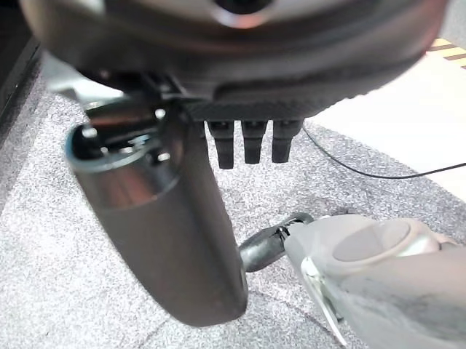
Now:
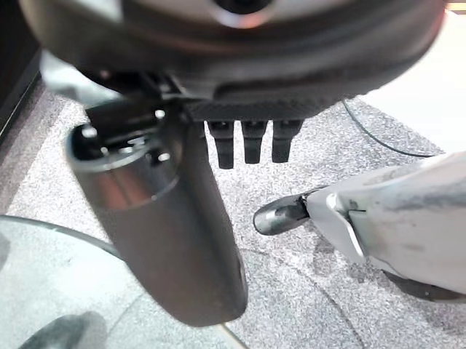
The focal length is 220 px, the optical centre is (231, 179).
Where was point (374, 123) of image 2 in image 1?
[335, 145]
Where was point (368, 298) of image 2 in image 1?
hidden
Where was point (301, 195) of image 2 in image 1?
[278, 228]
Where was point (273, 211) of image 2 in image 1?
[253, 247]
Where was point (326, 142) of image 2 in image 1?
[294, 169]
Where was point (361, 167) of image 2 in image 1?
[330, 189]
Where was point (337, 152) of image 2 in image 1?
[306, 177]
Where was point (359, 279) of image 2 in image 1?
hidden
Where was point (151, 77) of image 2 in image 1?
on the gripper
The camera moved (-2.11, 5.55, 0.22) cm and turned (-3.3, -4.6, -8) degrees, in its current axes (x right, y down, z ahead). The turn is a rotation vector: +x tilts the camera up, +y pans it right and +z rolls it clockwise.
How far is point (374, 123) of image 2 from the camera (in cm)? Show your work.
Same point in image 1: (335, 145)
Lens distortion: small
Corrected for the turn = (335, 145) rotated by (3.3, 4.6, 8) degrees = (363, 147)
Shift in y = 147 - 123 = 24 px
Pixels from centre = 147 - 179 = -32 px
Depth = (focal length * move down - pixels from centre * move ahead) / shift = (220 * 5.55 - (-32) * 0.22) / 24 = (1221 - (-7.04)) / 24 = 1228.04 / 24 = 51.2 cm
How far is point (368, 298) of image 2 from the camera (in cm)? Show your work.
Same point in image 1: hidden, so can't triangulate
Estimated depth: about 42.7 cm
